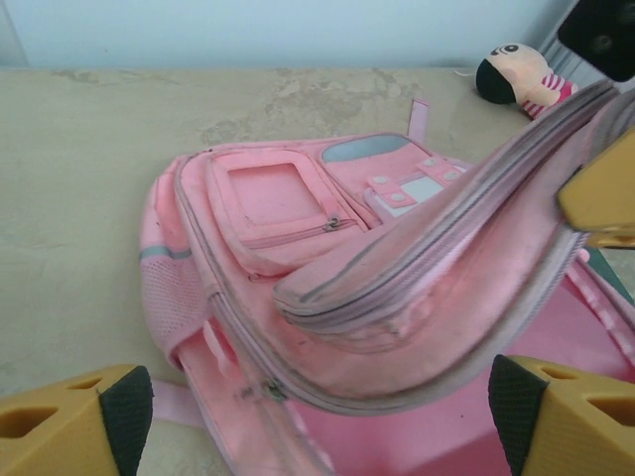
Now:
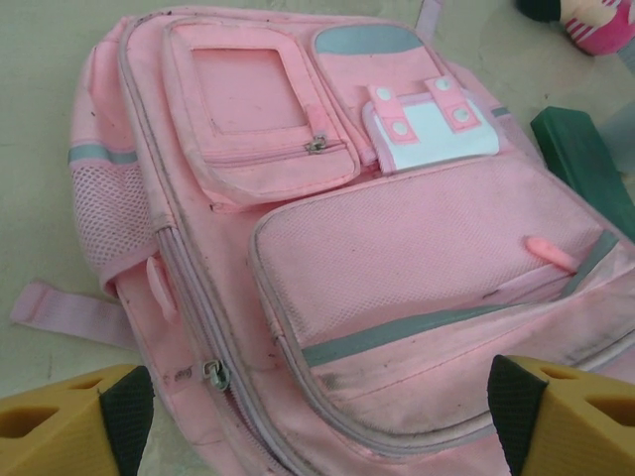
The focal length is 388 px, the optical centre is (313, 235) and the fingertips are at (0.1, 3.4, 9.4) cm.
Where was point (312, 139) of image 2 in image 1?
[327, 221]
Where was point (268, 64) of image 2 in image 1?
[287, 174]
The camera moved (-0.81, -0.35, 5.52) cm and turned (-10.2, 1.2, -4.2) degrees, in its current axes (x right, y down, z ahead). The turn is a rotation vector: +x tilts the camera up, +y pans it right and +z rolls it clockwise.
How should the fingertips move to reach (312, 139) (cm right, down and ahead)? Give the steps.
In image 1: (327, 221)
Lens distortion: small
Without the rotation = (327, 221) rotated by (10.2, -1.2, 4.2) degrees = (323, 152)
Shift in y = 152 - 139 = 13 px
Pixels from centre = 152 - 235 = -83 px
Depth = (focal length * move down - pixels from centre * move ahead) / shift = (388 * (-0.35) - (-83) * 5.52) / 13 = (-135.8 - (-458.16)) / 13 = 322.36 / 13 = 24.8 cm
Right of the camera = (x - centre x) * depth / focal length = (312 - 313) * 24.8 / 388 = -0.1 cm
Down from the camera = (y - centre y) * depth / focal length = (139 - 235) * 24.8 / 388 = -6.1 cm
Offset = (right, down, depth) - fingertips = (-0.1, -6.1, 24.8) - (0.1, 3.4, 9.4) = (-0.2, -9.5, 15.4) cm
If I closed now, would that point be between the fingertips? no
